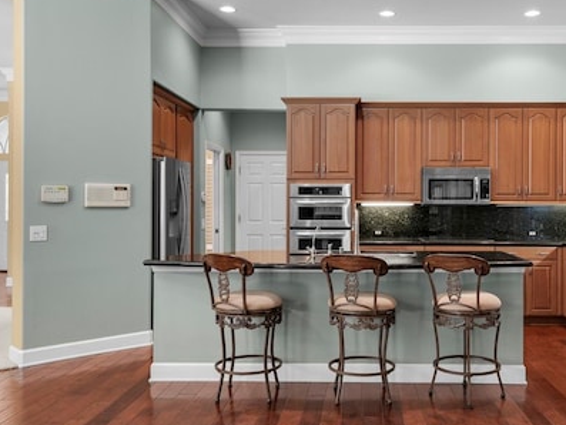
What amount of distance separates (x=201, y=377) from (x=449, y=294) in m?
2.00

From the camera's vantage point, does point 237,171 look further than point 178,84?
Yes

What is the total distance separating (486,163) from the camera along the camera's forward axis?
249 inches

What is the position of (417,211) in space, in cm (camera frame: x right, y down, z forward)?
(170, -1, 677)

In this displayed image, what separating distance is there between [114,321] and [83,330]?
0.27m

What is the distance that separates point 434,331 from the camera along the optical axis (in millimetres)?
3994

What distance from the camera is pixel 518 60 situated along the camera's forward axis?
638 centimetres

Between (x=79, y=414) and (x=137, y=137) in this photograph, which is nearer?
(x=79, y=414)

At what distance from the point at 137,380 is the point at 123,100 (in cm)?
253

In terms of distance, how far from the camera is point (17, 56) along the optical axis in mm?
4925

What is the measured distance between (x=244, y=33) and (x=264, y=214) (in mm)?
2604

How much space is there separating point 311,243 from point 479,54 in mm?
3085

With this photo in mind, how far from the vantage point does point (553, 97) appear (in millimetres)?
6304

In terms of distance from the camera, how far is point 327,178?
253 inches

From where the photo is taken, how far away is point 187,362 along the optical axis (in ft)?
14.2

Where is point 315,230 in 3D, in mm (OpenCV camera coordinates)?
(391, 207, 6339)

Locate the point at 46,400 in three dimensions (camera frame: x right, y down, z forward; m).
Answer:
(-1.61, 1.29, 3.98)

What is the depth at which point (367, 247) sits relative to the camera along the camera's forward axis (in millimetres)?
6246

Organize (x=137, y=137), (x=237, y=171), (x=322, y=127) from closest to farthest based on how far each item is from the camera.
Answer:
(x=137, y=137) → (x=322, y=127) → (x=237, y=171)

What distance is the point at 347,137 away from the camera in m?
6.39

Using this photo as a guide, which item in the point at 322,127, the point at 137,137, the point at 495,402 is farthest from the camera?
the point at 322,127

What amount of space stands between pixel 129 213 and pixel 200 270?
4.63 ft
